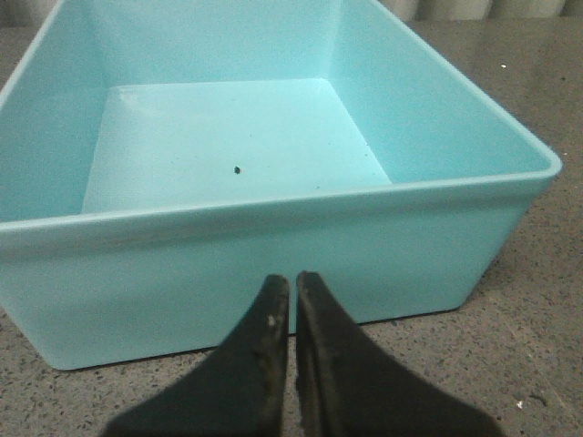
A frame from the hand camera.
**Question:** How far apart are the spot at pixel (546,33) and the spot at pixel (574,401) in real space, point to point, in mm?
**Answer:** 542 mm

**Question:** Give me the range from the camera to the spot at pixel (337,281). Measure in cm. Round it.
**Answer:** 20 cm

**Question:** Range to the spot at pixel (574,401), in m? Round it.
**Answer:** 0.22 m

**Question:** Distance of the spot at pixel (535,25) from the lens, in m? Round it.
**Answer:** 0.63 m

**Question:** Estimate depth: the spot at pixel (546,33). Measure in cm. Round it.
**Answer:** 60 cm

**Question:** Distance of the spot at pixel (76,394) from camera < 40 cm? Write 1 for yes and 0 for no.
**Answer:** 1

